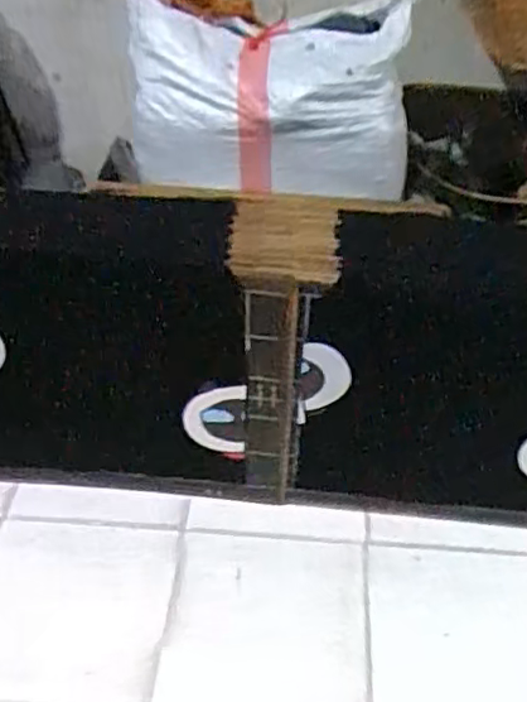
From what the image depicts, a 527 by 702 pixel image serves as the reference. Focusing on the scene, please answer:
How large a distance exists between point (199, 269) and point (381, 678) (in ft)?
2.764

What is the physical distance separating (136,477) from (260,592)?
40.2 centimetres

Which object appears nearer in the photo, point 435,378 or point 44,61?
point 435,378

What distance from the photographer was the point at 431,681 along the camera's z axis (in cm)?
135.1

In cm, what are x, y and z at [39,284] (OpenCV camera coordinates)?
(-45.1, -13.4, 148.2)

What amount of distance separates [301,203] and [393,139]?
23.4 cm

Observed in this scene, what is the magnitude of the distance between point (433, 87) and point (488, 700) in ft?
4.827

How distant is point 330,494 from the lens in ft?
5.412

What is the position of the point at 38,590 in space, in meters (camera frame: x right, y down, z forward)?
(-0.471, 0.500, 1.543)

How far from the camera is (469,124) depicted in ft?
6.996

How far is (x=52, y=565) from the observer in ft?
5.133

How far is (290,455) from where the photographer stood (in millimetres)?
1615

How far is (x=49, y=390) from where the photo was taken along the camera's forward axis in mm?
1593

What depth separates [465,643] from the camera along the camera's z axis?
54.82 inches

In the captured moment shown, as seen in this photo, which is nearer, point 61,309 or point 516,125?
point 61,309

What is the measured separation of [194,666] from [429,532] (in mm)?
569

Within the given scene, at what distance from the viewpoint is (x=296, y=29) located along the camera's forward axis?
1.548 meters

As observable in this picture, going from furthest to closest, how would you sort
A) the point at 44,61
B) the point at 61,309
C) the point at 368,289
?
the point at 44,61
the point at 61,309
the point at 368,289

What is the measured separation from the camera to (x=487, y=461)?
60.91 inches

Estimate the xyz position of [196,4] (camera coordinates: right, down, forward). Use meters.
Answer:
(-0.134, -0.688, 1.447)

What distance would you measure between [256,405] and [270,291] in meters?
0.295

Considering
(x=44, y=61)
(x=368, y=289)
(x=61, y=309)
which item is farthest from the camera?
(x=44, y=61)

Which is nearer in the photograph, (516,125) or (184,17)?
(184,17)
